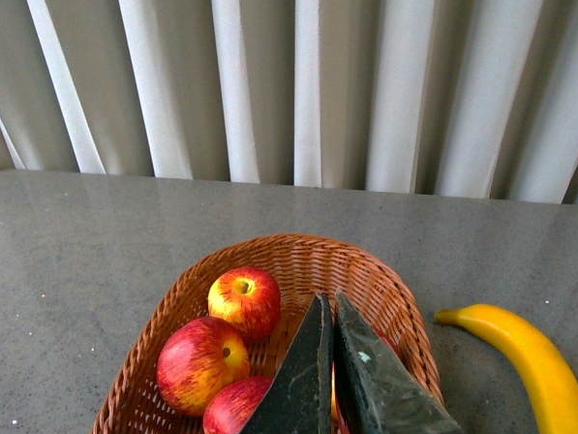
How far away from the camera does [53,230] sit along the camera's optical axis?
0.597 meters

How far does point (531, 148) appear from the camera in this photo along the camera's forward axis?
24.77 inches

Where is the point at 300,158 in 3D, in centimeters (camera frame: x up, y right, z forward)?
(10.2, 2.0, 67.9)

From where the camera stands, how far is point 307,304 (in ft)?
1.369

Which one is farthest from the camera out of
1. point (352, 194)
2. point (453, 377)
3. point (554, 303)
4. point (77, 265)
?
point (352, 194)

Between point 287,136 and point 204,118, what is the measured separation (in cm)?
15.2

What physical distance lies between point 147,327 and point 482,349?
0.326m

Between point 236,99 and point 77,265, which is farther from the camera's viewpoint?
point 236,99

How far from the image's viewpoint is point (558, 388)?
1.006ft

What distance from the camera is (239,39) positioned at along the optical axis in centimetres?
56.7

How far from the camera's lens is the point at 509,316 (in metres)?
0.377

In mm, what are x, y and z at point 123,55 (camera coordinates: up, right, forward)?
(270, -277, 650)

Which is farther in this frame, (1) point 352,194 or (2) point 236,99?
(1) point 352,194

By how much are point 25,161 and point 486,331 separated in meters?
0.855

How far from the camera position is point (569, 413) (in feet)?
0.951

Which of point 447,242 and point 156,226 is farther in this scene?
point 156,226

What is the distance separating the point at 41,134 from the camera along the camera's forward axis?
747mm

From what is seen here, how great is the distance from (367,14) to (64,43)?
0.460 meters

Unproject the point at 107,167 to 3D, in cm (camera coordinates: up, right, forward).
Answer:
(9.6, -34.8, 74.4)

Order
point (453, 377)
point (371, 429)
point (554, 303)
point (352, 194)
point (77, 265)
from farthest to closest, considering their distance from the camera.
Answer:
point (352, 194)
point (77, 265)
point (554, 303)
point (453, 377)
point (371, 429)

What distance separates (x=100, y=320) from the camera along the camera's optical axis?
43.2 cm

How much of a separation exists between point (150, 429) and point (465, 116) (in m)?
0.584

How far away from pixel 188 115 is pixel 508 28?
0.500m
